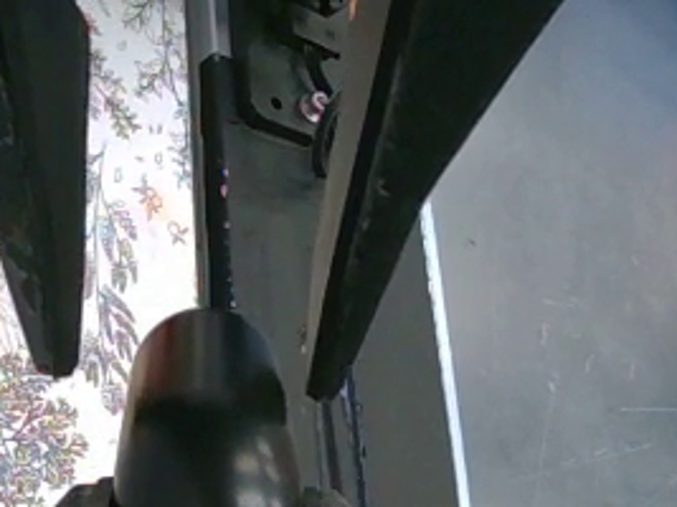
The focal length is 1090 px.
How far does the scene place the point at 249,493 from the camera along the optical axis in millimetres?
128

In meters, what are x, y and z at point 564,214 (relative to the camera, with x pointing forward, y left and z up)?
(0.639, -0.125, 0.020)

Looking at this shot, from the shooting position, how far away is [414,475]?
474 millimetres

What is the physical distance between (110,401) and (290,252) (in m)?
0.121

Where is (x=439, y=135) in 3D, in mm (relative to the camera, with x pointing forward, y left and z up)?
(127, -11, 13)

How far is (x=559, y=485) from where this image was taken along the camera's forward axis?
1.782ft

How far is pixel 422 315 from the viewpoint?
0.517 m

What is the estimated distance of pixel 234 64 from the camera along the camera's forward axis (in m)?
0.492

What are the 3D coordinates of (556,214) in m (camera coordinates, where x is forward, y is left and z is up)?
(0.633, -0.120, 0.020)

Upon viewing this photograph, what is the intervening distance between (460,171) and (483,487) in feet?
0.555

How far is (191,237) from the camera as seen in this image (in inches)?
17.39

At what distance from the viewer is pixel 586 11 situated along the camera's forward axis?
74.9 cm

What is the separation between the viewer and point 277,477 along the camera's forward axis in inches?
5.21

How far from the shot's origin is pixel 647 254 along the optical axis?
2.256 feet
